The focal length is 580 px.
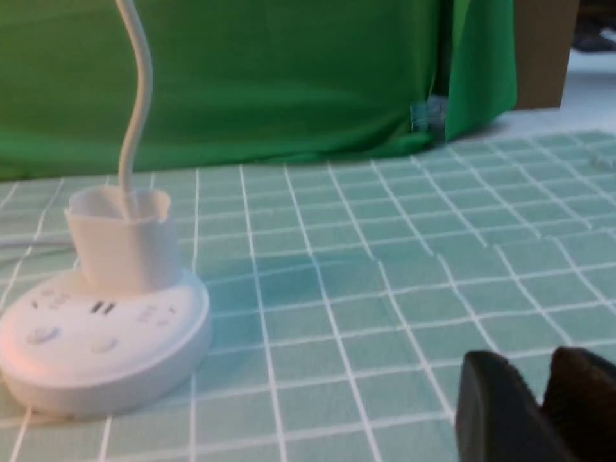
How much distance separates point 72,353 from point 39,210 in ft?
0.908

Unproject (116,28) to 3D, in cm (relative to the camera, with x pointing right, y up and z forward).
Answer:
(-19.2, 20.3, 59.3)

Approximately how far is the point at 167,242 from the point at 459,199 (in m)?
0.295

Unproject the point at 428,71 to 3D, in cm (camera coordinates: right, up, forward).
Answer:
(13.3, 17.5, 64.4)

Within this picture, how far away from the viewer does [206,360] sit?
37.6cm

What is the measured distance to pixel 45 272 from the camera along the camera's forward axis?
0.476 meters

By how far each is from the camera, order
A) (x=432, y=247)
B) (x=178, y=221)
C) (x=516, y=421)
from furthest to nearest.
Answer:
(x=178, y=221)
(x=432, y=247)
(x=516, y=421)

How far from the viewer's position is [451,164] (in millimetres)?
630

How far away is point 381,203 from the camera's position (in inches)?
21.95

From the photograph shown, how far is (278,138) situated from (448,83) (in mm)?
200

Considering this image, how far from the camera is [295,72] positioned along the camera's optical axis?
0.624 meters

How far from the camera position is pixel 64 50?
597 mm

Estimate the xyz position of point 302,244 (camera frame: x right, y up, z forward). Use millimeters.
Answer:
(-5, -11, 499)

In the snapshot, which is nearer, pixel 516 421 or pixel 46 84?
pixel 516 421

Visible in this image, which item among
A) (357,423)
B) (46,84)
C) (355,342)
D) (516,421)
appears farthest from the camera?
(46,84)

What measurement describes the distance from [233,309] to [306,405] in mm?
108

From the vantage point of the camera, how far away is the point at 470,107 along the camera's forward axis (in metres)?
0.678

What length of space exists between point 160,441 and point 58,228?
0.948 ft

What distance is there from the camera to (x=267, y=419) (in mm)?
332

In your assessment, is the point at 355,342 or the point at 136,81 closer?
the point at 355,342

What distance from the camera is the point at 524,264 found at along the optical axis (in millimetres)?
458

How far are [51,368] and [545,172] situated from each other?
19.43 inches

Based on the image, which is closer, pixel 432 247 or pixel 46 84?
pixel 432 247
